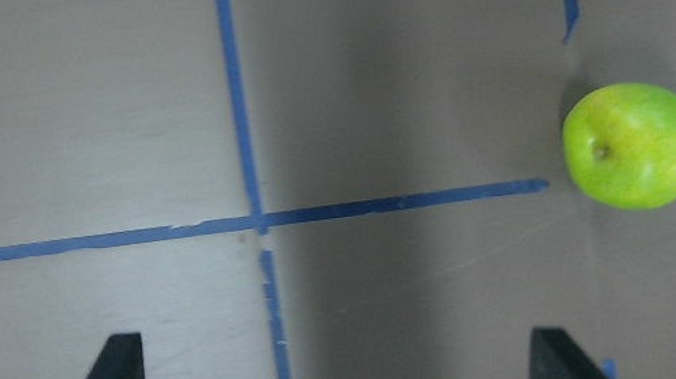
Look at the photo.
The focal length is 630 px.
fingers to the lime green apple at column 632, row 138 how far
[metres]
Approximately 0.324 metres.
